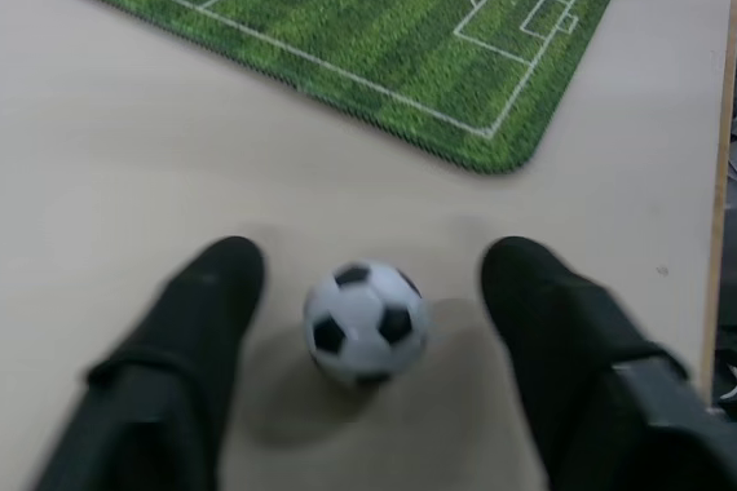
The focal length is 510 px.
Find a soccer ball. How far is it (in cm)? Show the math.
Pixel: (365, 322)
Opposite edges: (306, 331), (426, 313)
Size in the image = √((426 − 306)² + (331 − 313)²) = 121 px
Real size ≈ 2.4 cm
Distance from the camera = focal length × real size / size in the image = 510 × 2.4 / 121 = 10.1 cm
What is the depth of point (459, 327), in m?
0.100
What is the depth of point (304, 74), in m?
0.158
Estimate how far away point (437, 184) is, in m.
0.133
